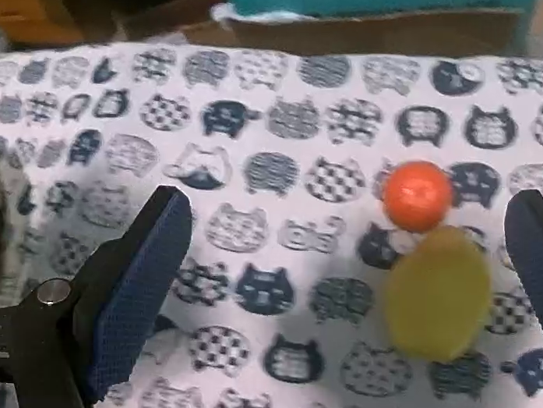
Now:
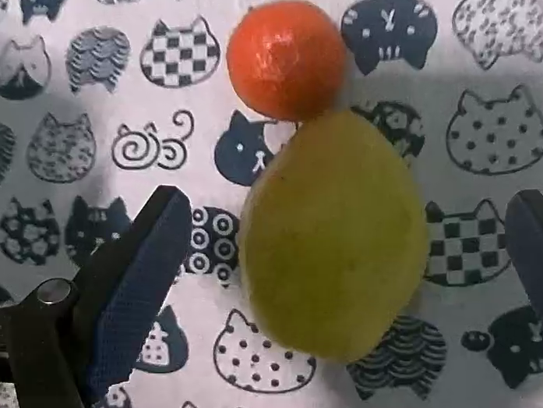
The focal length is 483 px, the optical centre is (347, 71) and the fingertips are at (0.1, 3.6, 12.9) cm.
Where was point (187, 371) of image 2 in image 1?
[319, 382]
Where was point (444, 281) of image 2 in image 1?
[492, 330]
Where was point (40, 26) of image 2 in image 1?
[222, 140]
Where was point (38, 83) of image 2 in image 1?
[219, 181]
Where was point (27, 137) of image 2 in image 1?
[207, 217]
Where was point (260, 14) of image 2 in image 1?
[406, 166]
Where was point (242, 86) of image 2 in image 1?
[390, 208]
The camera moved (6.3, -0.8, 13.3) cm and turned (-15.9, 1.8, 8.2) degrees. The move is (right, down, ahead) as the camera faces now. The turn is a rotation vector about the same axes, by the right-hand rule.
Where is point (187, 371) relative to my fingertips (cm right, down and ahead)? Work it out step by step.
Same point in image 1: (319, 382)
Lens distortion: too large to triangulate
Depth: about 16.5 cm
Right of the camera: about -6.7 cm
Down from the camera: about 12.5 cm
Offset = (right, down, depth) - fingertips = (-6.7, 12.5, 16.5) - (0.1, 3.6, 12.9) = (-6.8, 8.9, 3.6) cm
Between the fingers? no
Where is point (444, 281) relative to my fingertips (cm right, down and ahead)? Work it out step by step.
Same point in image 1: (492, 330)
Lens distortion: too large to triangulate
Depth: about 16.9 cm
Right of the camera: about 3.7 cm
Down from the camera: about 8.0 cm
Offset = (right, down, depth) - fingertips = (3.7, 8.0, 16.9) - (0.1, 3.6, 12.9) = (3.6, 4.4, 4.0) cm
Between the fingers? no
